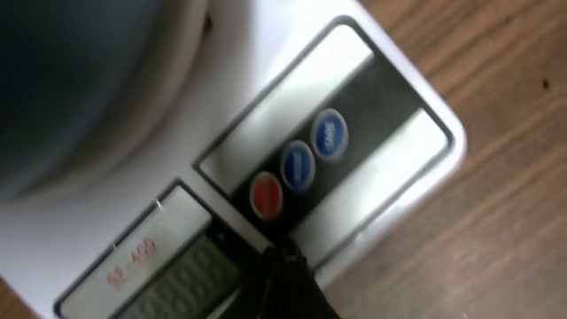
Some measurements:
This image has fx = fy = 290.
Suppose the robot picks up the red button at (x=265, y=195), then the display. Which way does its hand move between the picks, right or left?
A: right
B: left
B
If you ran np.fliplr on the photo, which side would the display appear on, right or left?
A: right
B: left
A
